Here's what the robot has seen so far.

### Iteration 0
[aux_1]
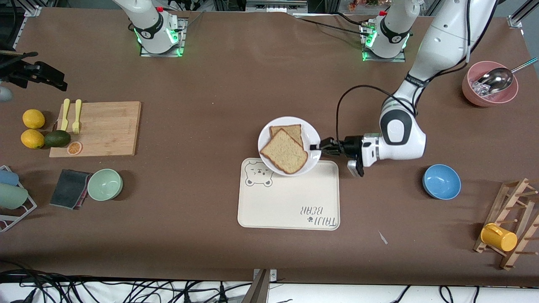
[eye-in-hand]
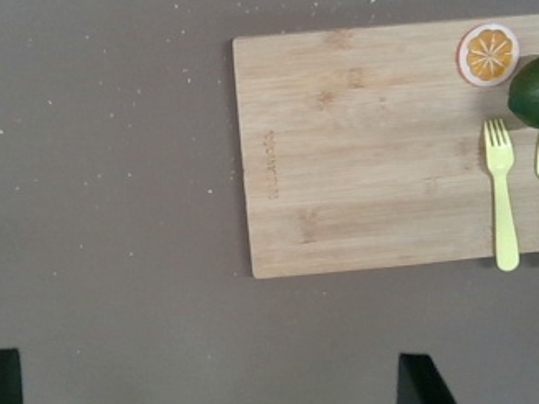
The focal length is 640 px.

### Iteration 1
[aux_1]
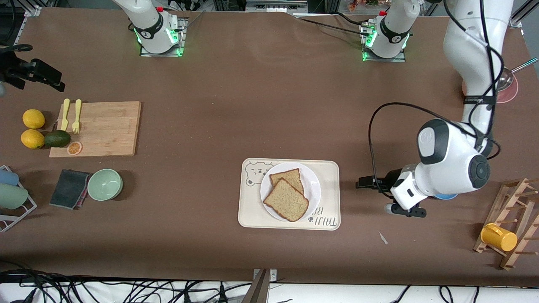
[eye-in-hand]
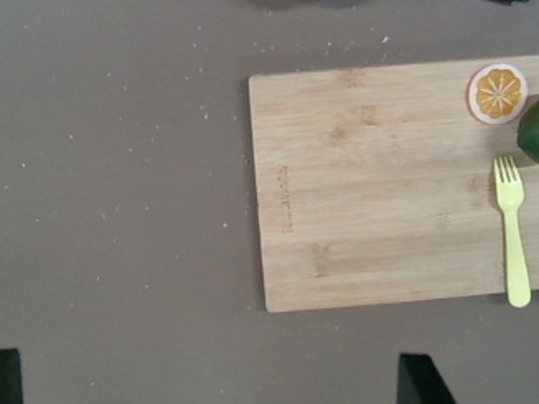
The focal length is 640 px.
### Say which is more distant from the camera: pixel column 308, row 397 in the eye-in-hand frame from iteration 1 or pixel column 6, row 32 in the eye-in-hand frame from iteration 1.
Pixel column 308, row 397 in the eye-in-hand frame from iteration 1, it's more distant.

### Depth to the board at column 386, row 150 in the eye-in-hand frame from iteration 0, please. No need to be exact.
Around 0.61 m.

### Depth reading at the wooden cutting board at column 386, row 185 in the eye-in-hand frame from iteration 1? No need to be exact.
It's 0.62 m away.

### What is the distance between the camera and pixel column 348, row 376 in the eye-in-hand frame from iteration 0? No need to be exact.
It's roughly 0.71 m from the lens.

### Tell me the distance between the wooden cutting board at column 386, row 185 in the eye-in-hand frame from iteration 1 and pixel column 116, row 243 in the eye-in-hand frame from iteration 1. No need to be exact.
Straight line: 0.27 m.

